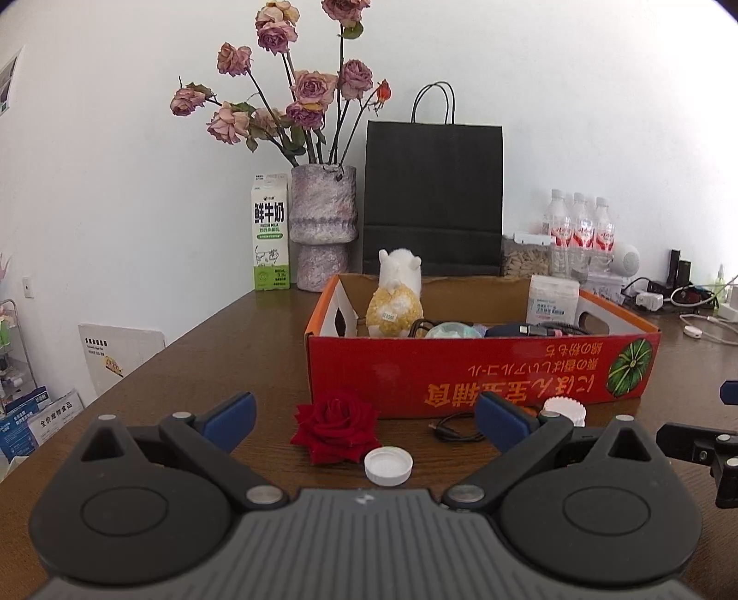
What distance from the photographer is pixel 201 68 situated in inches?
24.81

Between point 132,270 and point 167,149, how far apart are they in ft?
1.136

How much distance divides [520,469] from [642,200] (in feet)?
2.975

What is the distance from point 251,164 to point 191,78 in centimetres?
31.6

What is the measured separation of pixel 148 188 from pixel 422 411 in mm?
868

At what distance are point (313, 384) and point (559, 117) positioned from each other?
0.761 metres

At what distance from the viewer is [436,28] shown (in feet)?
1.857

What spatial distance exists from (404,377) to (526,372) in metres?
0.097

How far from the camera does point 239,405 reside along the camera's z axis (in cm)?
11.9

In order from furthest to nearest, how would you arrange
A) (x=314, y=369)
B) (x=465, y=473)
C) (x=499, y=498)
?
1. (x=314, y=369)
2. (x=465, y=473)
3. (x=499, y=498)

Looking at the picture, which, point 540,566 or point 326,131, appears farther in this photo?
point 326,131

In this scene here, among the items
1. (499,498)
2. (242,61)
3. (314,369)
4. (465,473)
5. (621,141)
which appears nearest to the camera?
(499,498)

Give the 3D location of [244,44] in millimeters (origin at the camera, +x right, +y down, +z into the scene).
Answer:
(-293, -636, 608)

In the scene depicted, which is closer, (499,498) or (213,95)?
(499,498)

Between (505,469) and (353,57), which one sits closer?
(505,469)

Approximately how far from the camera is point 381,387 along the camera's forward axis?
247mm

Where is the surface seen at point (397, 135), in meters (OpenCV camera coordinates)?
(0.057, -0.312, 0.567)

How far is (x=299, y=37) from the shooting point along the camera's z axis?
596 mm

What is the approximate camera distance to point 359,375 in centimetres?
24.4

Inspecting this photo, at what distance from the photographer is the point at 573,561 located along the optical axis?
0.117 ft

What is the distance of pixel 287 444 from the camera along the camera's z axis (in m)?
0.229

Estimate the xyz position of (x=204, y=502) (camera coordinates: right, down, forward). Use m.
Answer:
(-0.030, 0.036, 0.052)

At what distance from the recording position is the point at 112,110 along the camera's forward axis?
668 millimetres
